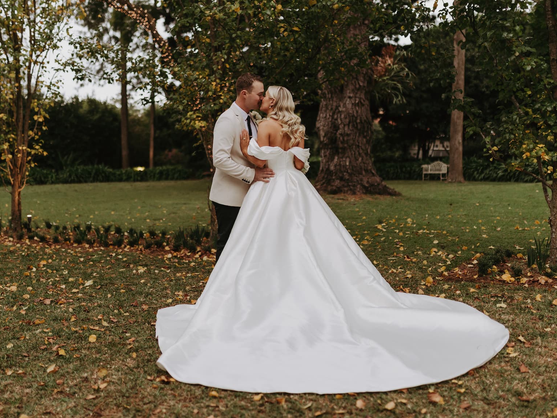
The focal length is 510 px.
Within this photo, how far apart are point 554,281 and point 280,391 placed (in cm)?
394

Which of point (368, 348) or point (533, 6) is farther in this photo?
point (533, 6)

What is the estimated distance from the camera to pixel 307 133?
27235 millimetres

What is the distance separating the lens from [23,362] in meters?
3.79

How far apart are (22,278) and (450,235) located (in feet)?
21.6

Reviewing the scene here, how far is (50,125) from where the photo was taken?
2942cm

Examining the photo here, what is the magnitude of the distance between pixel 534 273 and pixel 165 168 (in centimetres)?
2546

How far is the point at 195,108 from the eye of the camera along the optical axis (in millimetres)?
7320

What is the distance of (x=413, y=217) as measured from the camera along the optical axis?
11125 mm

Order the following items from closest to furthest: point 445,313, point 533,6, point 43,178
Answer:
point 445,313 < point 533,6 < point 43,178

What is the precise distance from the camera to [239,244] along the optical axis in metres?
4.38

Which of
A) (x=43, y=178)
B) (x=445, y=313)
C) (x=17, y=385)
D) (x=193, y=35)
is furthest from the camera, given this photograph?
(x=43, y=178)

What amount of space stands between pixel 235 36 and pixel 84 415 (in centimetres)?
538

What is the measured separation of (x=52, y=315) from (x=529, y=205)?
1104 cm

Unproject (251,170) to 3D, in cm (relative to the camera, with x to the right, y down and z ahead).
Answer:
(-25, -36, 474)

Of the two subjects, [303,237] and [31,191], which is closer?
[303,237]

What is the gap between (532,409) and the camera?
3.01 metres

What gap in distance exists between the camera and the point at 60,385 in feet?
11.1

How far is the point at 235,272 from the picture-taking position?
4.27 metres

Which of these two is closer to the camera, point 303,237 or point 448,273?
point 303,237

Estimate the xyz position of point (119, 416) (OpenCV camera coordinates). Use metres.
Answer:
(-0.92, 1.20, 2.98)

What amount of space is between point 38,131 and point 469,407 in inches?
379

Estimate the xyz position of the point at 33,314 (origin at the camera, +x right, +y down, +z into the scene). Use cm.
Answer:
(-241, 103, 501)
